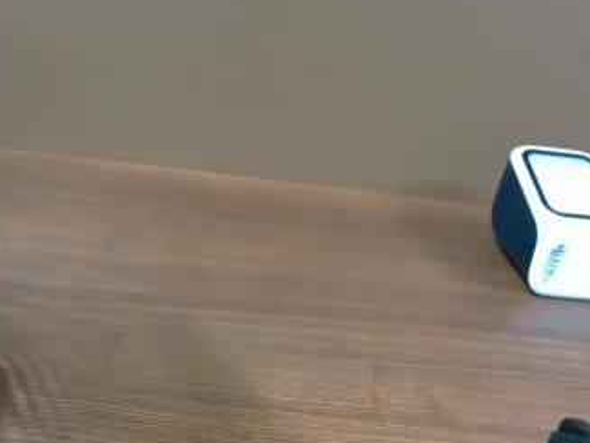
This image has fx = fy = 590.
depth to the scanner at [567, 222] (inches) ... 19
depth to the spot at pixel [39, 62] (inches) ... 22
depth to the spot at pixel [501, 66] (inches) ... 23
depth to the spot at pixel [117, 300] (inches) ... 16
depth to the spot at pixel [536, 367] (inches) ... 16
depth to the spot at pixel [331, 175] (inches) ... 25
